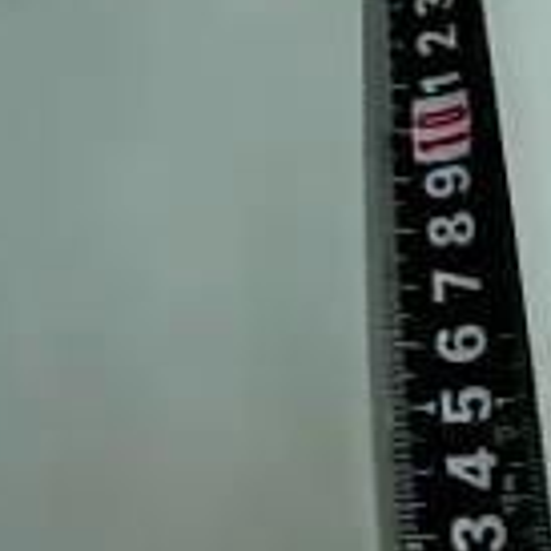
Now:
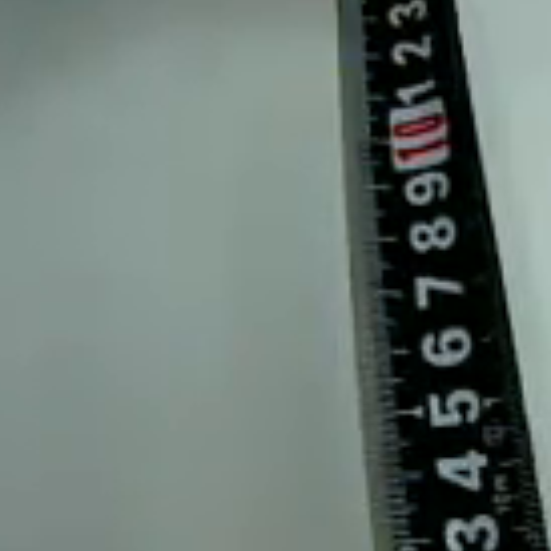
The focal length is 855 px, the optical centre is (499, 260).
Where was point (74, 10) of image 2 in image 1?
out of view
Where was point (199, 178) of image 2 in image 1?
[230, 21]
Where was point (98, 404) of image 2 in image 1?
[120, 213]
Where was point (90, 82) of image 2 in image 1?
out of view
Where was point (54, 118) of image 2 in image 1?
out of view
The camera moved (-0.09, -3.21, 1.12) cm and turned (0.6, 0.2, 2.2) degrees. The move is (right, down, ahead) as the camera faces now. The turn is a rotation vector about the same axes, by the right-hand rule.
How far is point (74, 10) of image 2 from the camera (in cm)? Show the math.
Same point in image 1: out of view, so can't triangulate
Depth ≈ 18.7 cm
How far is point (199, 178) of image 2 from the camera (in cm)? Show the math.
Same point in image 1: (230, 21)
Lens distortion: too large to triangulate
Depth ≈ 16.7 cm
